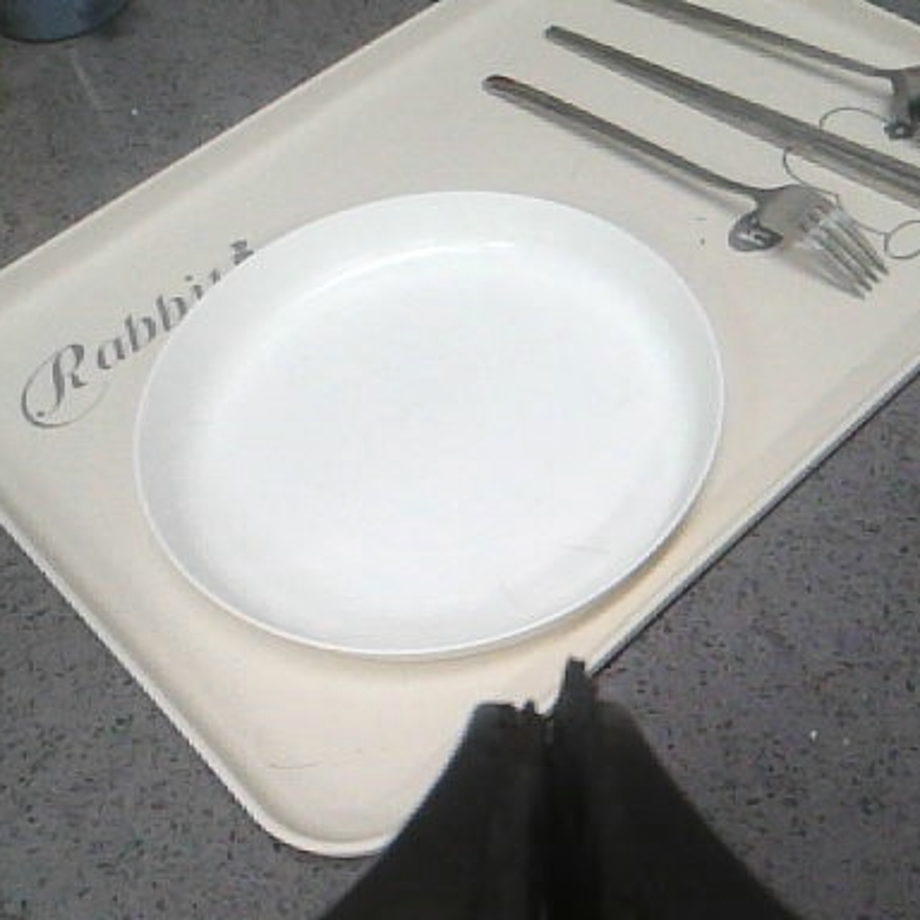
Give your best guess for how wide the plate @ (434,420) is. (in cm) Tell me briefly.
The real width of the plate @ (434,420) is roughly 18.2cm.
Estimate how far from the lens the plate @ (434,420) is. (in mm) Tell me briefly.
The z-distance from the camera to the plate @ (434,420) is 383mm.
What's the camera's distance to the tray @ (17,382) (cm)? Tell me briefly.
The tray @ (17,382) lies at roughly 41.2cm from the camera.
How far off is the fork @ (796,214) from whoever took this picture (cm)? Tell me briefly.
From the lens, the fork @ (796,214) is about 42.4cm away.
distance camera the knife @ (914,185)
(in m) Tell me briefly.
The distance between the lens and the knife @ (914,185) is 0.426m.
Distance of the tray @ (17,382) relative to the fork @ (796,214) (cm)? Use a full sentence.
In the real scene, the fork @ (796,214) and the tray @ (17,382) are separated by 28.1cm, point to point.
